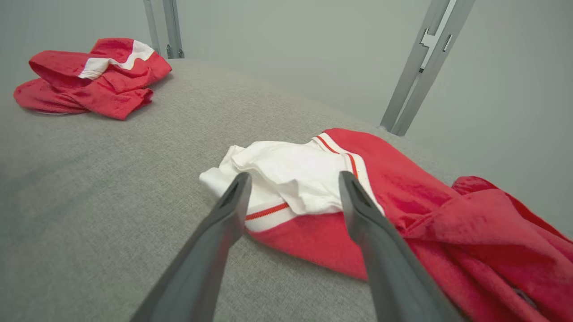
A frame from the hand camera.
- the spot at (100,185) depth (from camera): 8 inches
- camera range to the spot at (458,269): 6 inches
- the spot at (195,136) depth (from camera): 11 inches
- distance between the spot at (436,125) and the spot at (195,136): 23 inches
